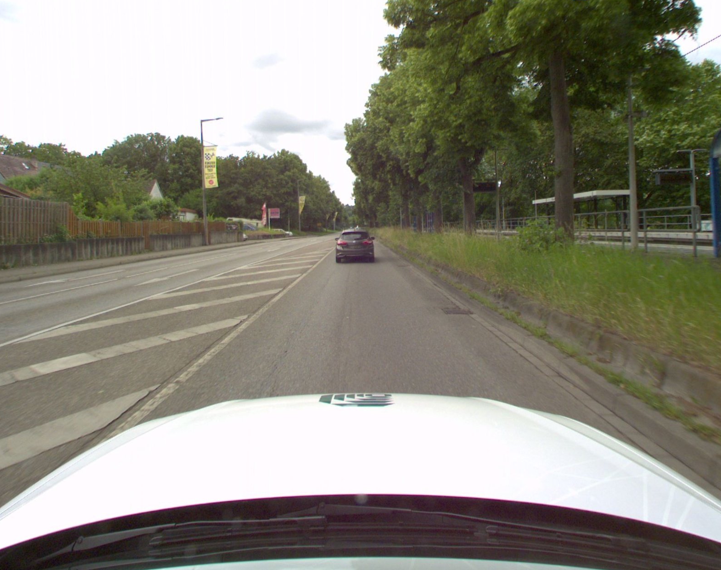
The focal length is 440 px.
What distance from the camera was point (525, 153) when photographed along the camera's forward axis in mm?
41052

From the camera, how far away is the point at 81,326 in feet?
23.1

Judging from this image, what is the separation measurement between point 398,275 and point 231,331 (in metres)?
8.40

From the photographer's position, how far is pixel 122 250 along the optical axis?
25373 millimetres

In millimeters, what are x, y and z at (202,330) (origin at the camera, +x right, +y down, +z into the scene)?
(-2358, 649, 6683)

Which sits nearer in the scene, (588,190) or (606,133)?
(606,133)

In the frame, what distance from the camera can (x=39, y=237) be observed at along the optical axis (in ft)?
62.1

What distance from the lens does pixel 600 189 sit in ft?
109

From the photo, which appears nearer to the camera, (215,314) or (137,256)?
(215,314)

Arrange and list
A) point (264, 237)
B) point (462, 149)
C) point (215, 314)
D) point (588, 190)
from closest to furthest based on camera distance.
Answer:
point (215, 314)
point (462, 149)
point (588, 190)
point (264, 237)

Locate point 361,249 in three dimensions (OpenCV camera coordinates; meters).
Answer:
(0.02, -1.55, 19.20)

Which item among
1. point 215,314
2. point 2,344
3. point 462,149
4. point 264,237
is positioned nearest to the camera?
point 2,344

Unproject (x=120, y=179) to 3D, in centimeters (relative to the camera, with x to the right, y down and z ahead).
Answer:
(-1744, -757, 3093)

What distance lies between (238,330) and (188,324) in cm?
110

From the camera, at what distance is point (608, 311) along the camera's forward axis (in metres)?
4.90

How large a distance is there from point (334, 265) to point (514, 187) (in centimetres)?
3867

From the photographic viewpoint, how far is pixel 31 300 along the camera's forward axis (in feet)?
33.0

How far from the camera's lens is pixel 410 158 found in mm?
22187

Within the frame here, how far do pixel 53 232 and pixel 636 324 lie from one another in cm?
2288

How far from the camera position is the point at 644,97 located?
7705 mm

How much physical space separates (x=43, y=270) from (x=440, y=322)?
52.7 feet

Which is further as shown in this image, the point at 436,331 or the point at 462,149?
the point at 462,149

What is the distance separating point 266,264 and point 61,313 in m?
11.1
